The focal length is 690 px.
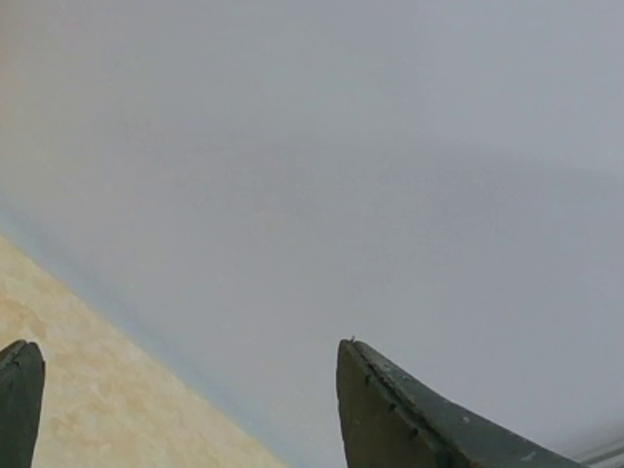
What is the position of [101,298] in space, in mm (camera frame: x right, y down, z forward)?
(-240, 73, 752)

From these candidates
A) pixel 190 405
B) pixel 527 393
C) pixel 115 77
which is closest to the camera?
pixel 115 77

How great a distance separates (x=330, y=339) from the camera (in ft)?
2.725

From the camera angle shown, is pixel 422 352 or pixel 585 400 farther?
pixel 585 400

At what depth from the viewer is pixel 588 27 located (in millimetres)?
645

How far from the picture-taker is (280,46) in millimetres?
620

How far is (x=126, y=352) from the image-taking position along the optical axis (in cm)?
76.0

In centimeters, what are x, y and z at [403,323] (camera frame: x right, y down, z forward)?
(10.1, 10.6, 82.7)

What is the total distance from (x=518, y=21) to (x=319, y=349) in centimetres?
41.4

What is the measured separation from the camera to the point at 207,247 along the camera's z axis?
0.736 meters

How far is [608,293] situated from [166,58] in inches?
21.71

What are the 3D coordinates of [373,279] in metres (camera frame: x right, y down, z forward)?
(0.063, 0.051, 0.783)

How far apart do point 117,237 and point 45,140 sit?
13.0 centimetres

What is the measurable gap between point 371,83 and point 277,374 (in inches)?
15.19

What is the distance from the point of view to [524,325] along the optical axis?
0.846 meters

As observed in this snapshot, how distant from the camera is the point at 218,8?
1.948 feet

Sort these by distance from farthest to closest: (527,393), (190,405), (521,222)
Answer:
(527,393), (190,405), (521,222)

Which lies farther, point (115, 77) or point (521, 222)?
point (521, 222)

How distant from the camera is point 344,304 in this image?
80.1 centimetres

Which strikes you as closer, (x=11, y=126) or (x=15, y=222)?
(x=11, y=126)

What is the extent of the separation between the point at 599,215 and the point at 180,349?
477 millimetres

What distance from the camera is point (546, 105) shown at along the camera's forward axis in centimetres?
68.3

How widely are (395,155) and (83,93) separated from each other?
0.304 metres
